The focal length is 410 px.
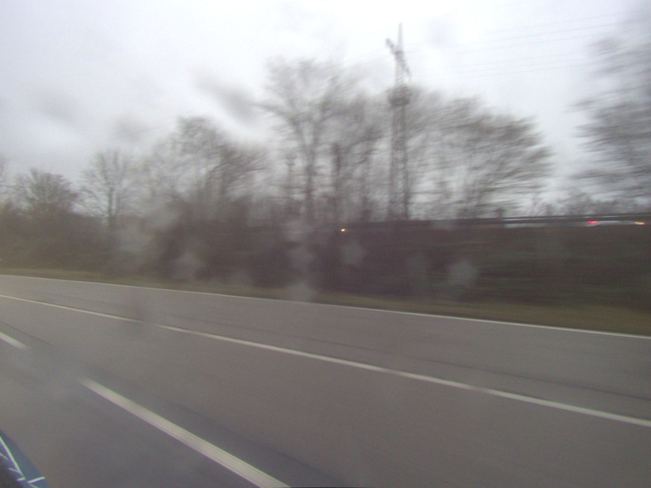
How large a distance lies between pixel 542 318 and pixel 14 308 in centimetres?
1259

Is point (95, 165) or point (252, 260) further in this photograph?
point (95, 165)

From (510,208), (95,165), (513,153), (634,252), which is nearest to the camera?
(634,252)

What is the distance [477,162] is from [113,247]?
1080 inches

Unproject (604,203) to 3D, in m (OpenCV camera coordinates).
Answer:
(12.45, -1.78, 18.12)

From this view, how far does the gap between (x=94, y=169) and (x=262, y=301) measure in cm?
4430

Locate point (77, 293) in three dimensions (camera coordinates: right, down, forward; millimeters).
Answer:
(-8154, 1597, 13347)

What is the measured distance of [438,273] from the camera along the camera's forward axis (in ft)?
46.8

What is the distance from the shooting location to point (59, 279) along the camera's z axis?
20.8 meters

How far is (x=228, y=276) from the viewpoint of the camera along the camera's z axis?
71.4 feet

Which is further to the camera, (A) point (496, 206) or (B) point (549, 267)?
(A) point (496, 206)

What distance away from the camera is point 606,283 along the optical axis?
37.2ft

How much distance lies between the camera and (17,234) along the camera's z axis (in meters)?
38.5

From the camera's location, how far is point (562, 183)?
1911 centimetres

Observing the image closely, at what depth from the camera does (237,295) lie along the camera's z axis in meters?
12.4

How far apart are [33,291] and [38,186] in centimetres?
5040

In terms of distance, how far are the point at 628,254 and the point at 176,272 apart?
21.5 meters

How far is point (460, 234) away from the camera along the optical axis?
15963mm

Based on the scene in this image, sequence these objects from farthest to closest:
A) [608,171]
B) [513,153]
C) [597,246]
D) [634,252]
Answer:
[513,153] → [608,171] → [597,246] → [634,252]

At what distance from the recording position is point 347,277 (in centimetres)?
1698

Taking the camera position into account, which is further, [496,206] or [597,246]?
[496,206]

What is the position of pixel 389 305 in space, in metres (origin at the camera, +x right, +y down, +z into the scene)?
(1.68, 1.55, 10.56)

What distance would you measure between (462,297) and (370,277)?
12.8ft
